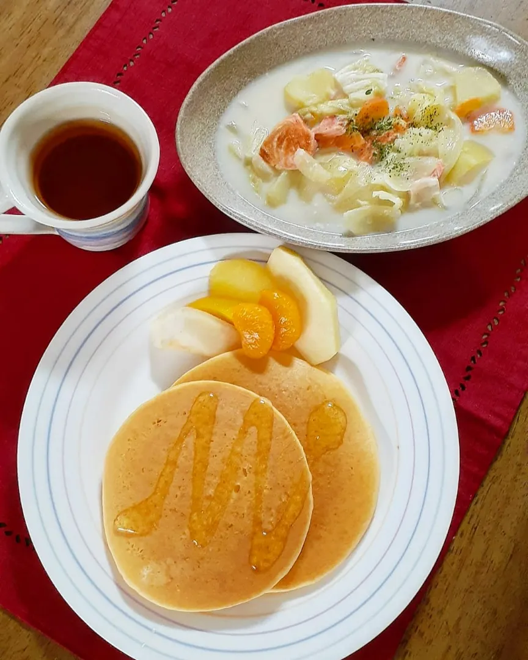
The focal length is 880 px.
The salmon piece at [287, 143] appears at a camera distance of 0.49 m.
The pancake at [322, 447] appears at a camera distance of 0.47 m.
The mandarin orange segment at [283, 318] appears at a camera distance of 0.46 m.
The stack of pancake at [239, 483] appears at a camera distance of 0.46 m.
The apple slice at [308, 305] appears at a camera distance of 0.46 m.
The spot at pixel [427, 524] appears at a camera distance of 0.46 m.
